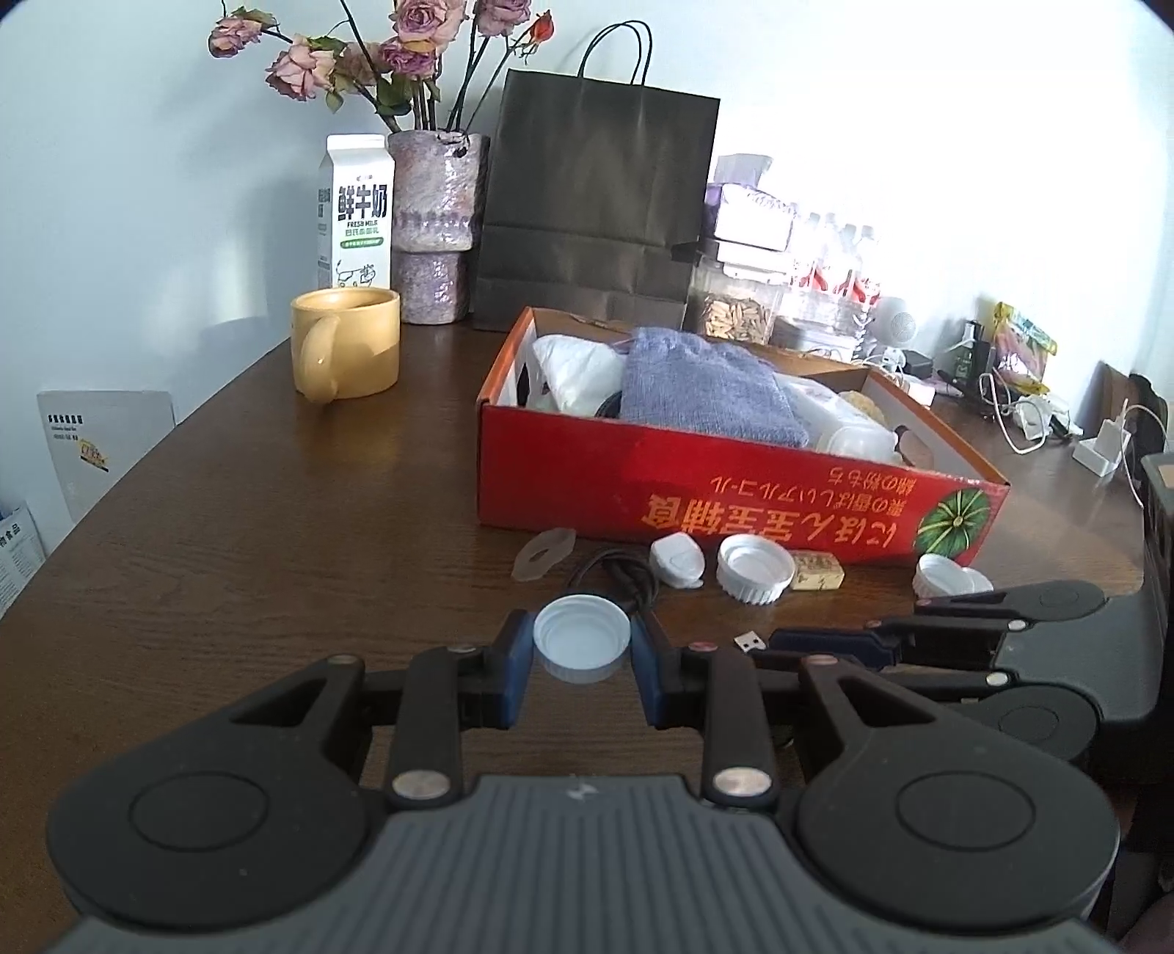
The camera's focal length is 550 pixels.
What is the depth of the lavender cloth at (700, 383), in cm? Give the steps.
True size ≈ 9.7 cm
Opposite edges: (623, 371), (786, 397)
Size in pixels = sqrt((786 - 623)^2 + (397 - 371)^2) = 165 px
Depth = focal length * true size / size in pixels = 550 * 9.7 / 165 = 32.3 cm
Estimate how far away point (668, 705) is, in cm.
9.9
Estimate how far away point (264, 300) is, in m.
0.690
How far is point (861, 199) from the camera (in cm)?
66.5
